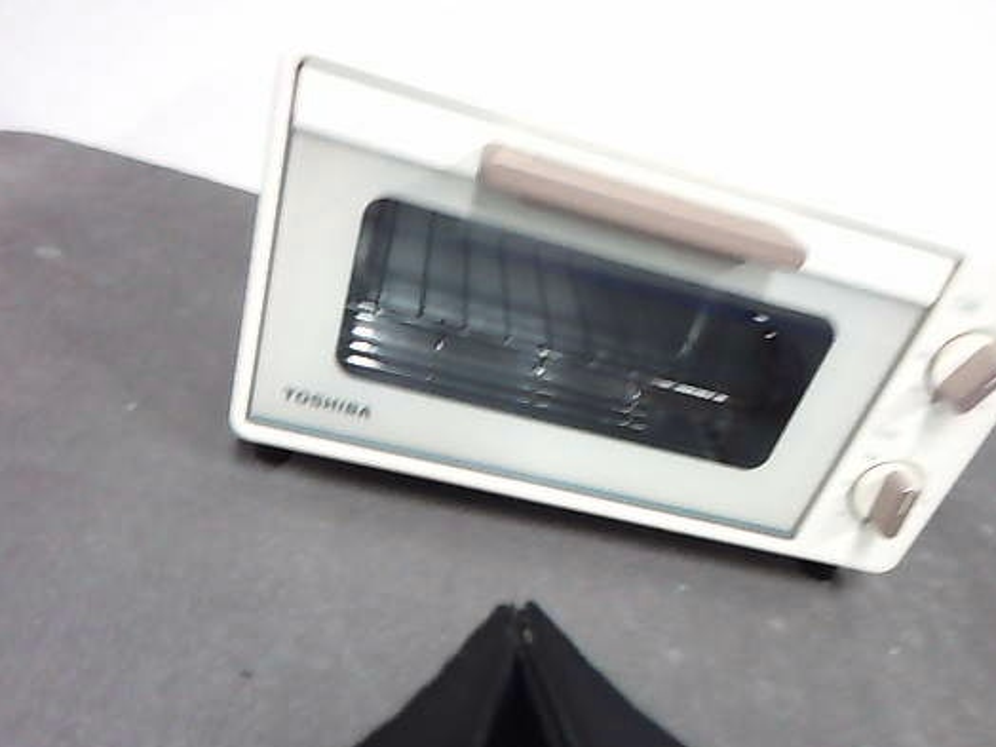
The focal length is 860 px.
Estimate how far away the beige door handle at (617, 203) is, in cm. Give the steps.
Actual span: about 13.5 cm
Endpoints: (481, 163), (804, 258)
Apparent span = sqrt((804 - 481)^2 + (258 - 163)^2) = 337 px
Distance from the camera = focal length * actual span / apparent span = 860 * 13.5 / 337 = 34.5 cm
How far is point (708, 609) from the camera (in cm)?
45.3
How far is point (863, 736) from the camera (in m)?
0.408
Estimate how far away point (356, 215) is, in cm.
35.8
